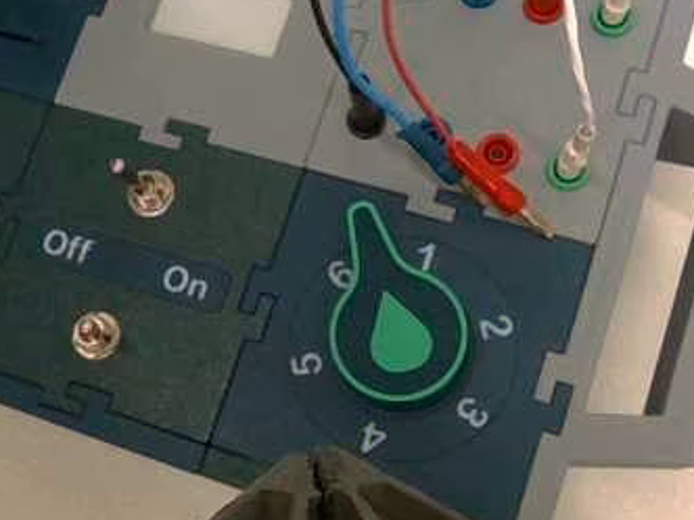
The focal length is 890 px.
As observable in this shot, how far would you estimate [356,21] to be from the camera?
1.063 ft

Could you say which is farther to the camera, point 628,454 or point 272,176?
point 272,176

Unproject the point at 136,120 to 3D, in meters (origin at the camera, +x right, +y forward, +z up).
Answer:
(-0.077, 0.321, 0.050)

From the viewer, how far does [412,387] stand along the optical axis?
0.27m

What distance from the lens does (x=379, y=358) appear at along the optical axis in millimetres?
267

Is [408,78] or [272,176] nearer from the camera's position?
[408,78]

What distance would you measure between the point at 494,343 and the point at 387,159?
7.2 cm

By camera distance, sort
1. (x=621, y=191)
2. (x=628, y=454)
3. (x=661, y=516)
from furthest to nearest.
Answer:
(x=661, y=516)
(x=621, y=191)
(x=628, y=454)

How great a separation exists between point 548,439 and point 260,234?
0.377 feet

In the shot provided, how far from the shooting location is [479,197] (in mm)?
300

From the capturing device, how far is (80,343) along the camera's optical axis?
11.67 inches

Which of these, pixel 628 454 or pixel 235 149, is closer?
pixel 628 454

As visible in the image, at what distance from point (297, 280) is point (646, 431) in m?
0.12

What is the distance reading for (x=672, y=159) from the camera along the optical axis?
0.32 m

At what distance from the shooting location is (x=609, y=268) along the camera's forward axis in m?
0.29

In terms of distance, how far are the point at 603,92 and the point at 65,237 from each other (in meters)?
0.19

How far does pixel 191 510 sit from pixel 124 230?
129mm

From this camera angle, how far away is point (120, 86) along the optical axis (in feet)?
1.07

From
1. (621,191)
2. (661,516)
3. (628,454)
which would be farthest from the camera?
(661,516)

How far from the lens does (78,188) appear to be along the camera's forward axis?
315mm

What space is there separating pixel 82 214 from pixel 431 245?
0.404 feet

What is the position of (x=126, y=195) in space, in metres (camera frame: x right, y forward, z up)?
(-0.079, 0.313, 0.023)

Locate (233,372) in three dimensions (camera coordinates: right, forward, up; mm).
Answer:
(-38, 292, -38)
